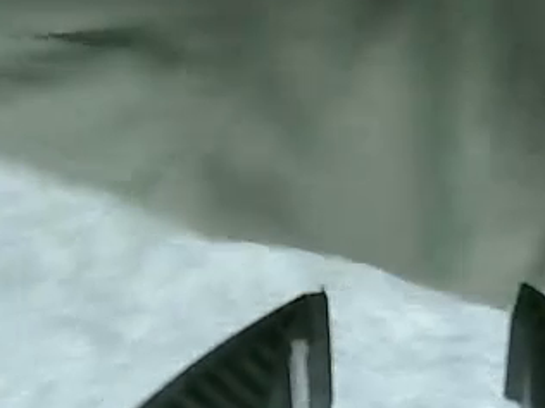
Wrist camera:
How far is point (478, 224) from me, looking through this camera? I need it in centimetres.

Roughly 19.8 centimetres.

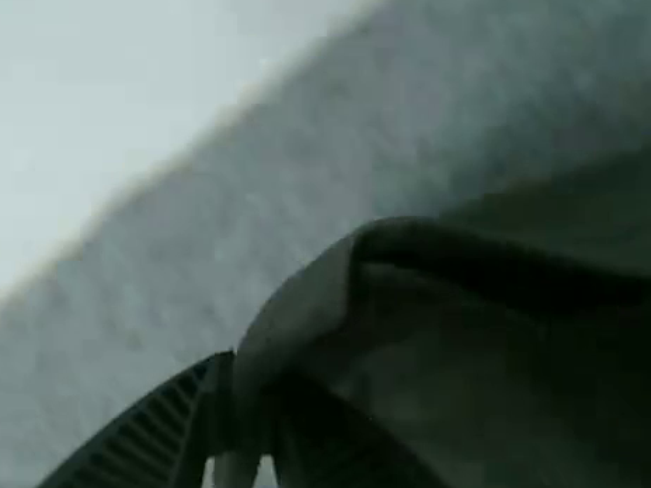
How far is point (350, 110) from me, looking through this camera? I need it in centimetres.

Roughly 28.9 centimetres.

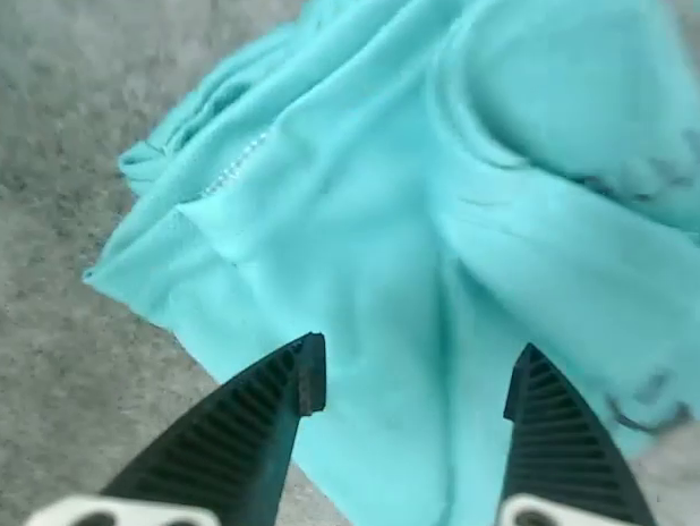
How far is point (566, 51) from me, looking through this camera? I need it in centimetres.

Roughly 12.8 centimetres.

